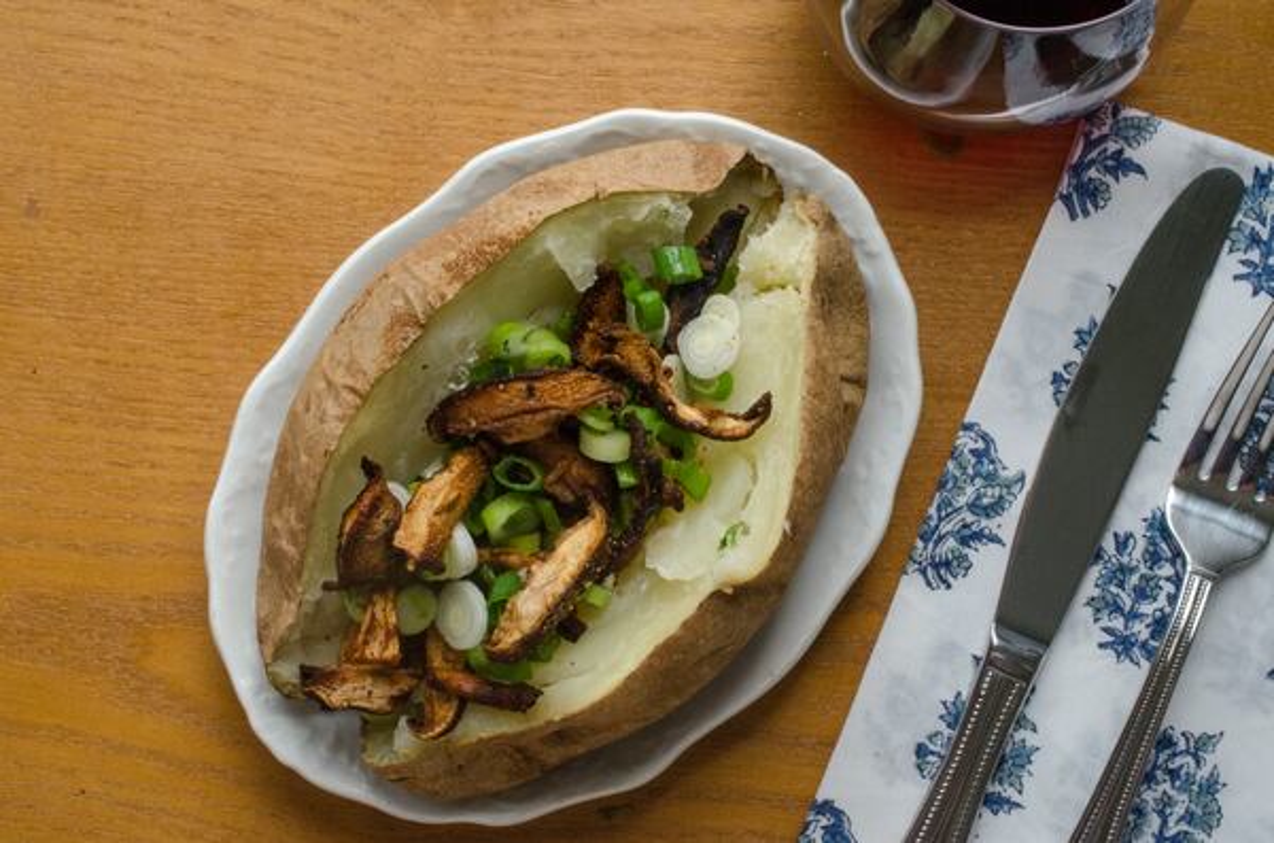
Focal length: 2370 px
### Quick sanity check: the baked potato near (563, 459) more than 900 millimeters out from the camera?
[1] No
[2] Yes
1

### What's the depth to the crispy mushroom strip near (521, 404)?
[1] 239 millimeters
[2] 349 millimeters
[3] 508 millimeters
3

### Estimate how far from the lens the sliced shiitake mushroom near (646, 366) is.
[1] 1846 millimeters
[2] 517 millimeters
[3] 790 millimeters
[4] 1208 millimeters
2

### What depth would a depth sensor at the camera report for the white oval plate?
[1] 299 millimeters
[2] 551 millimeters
2

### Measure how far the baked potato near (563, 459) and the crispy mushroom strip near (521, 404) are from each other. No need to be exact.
19 millimeters.

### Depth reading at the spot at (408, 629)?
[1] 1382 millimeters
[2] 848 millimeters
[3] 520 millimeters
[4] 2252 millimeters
3

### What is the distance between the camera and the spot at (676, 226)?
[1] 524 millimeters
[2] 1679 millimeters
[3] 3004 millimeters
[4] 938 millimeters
1

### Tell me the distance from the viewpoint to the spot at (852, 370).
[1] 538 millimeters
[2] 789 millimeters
1

